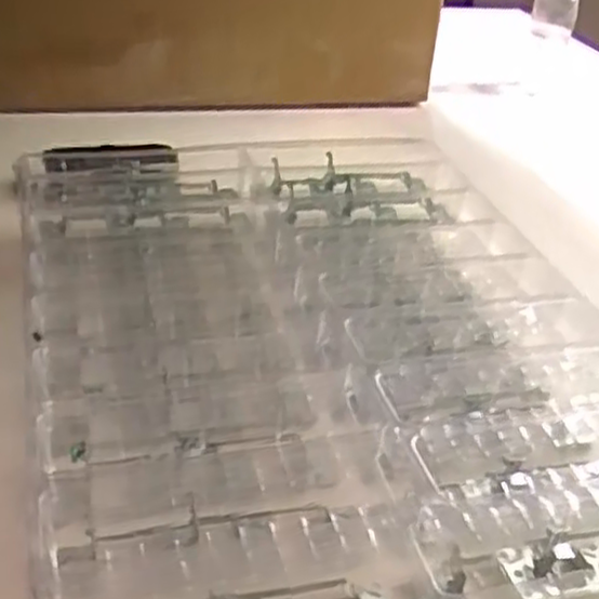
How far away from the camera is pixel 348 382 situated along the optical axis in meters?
0.45

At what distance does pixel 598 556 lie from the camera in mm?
412

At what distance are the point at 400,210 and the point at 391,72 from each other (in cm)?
34.9

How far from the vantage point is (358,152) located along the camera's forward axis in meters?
0.67

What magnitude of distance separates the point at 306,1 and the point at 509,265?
0.36 m

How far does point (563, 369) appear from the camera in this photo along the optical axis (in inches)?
19.18

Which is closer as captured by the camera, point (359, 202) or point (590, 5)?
point (359, 202)

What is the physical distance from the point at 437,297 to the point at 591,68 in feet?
1.91

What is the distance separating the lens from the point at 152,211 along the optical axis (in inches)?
23.61

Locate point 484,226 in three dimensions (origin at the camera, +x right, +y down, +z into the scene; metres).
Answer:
(0.134, -0.053, 0.588)

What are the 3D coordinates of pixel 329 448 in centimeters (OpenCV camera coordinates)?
(1.5, 7.5, 40.8)

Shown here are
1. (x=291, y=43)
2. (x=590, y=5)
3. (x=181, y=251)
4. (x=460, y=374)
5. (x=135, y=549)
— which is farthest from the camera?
(x=590, y=5)

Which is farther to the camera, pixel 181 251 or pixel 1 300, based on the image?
pixel 1 300

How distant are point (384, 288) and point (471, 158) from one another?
52.3cm

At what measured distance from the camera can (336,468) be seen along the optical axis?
0.43 metres

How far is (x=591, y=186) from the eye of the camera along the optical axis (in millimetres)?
1084

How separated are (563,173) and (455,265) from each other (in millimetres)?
581

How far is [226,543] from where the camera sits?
377 millimetres

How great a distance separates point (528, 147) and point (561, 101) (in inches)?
2.65

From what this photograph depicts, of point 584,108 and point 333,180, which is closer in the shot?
point 333,180

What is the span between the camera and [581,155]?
1053mm

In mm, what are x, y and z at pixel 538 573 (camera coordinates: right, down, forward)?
(116, 132, 382)

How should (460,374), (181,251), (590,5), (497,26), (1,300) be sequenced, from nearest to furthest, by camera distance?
(460,374)
(181,251)
(1,300)
(590,5)
(497,26)
